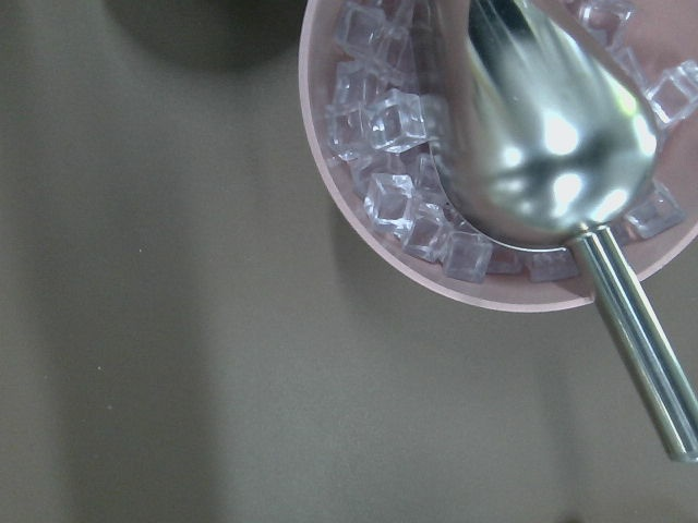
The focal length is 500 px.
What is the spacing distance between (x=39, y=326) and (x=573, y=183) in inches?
11.93

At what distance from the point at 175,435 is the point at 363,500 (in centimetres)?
12.6

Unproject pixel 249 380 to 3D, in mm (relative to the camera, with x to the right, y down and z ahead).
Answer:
(-63, 75, 313)

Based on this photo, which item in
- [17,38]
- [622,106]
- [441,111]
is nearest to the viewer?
[622,106]

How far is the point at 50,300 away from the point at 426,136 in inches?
9.43

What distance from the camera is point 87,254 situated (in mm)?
301

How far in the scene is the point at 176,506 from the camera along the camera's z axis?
316 mm

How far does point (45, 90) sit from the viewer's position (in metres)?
0.293

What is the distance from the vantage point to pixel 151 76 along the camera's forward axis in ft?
0.972

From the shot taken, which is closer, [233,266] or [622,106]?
[622,106]

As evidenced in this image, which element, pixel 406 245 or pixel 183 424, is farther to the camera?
pixel 183 424

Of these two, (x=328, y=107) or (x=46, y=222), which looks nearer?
(x=328, y=107)

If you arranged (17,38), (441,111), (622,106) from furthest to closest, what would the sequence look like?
1. (17,38)
2. (441,111)
3. (622,106)

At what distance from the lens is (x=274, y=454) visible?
31.7cm

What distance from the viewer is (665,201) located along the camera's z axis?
0.233 meters

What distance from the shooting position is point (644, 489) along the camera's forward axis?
334mm

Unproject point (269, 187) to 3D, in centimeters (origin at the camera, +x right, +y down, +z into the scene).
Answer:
(-4.9, -4.4, 30.5)

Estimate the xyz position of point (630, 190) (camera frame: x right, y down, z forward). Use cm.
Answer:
(11.6, -2.9, 20.8)

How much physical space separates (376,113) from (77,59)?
0.603ft

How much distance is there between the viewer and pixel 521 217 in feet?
0.718

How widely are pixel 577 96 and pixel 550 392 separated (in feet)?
0.643

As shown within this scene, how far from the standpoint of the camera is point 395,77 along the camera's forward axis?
255mm

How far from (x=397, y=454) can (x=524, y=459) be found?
83mm
